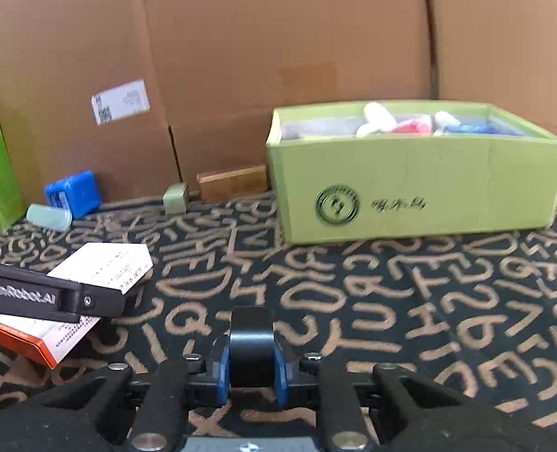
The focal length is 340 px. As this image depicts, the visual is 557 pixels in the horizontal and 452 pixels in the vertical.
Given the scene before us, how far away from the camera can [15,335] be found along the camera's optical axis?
0.454 ft

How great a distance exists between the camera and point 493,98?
36.3 centimetres

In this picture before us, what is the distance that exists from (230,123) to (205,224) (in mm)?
141

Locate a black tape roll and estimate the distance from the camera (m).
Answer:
(252, 344), 0.113 m

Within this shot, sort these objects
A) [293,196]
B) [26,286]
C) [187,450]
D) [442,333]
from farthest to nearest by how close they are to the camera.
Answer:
[293,196] → [442,333] → [26,286] → [187,450]

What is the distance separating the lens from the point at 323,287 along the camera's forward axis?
22.4 cm

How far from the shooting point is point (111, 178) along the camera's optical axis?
1.395 ft

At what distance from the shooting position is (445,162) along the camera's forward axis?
23.9 cm

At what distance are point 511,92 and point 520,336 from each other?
1.182ft

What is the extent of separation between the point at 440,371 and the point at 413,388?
9.3 cm

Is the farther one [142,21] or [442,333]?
[142,21]

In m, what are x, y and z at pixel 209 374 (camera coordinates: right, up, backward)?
(-0.019, -0.042, -0.088)

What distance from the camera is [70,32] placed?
12.83 inches

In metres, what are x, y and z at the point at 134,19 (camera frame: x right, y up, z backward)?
(-0.164, 0.255, -0.328)

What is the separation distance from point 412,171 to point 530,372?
0.541 ft

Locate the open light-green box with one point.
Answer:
(413,189)

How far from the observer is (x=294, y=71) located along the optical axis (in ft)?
1.208

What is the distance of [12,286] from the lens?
0.094 metres

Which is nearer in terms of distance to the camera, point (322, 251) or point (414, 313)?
point (414, 313)
